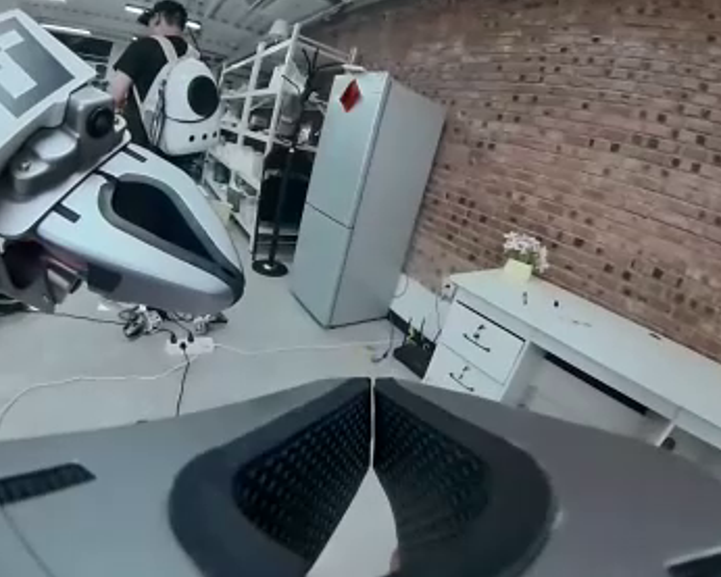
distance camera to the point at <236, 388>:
1.4 m.
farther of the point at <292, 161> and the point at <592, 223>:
The point at <292, 161>.
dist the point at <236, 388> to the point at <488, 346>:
1.1 m.
